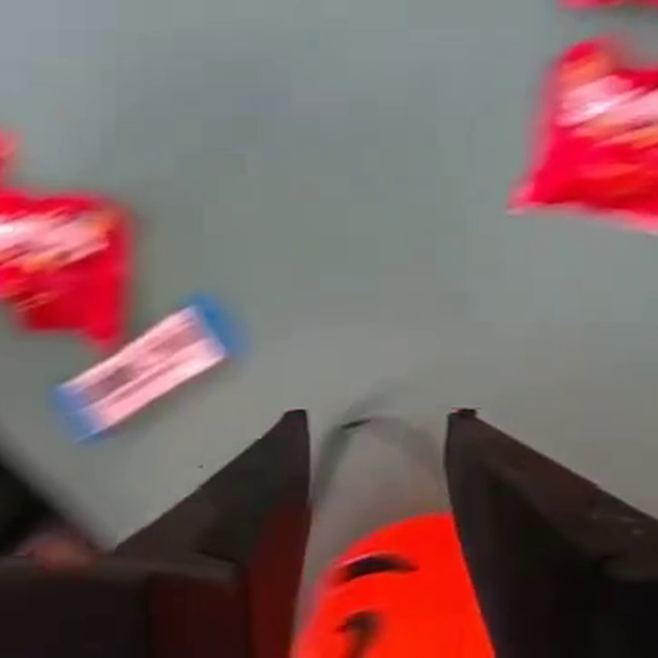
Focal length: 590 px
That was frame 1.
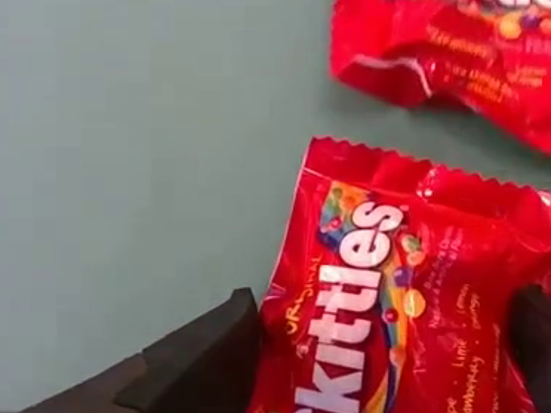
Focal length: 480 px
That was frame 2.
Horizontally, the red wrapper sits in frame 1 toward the right.
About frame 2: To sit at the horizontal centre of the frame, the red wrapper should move left.
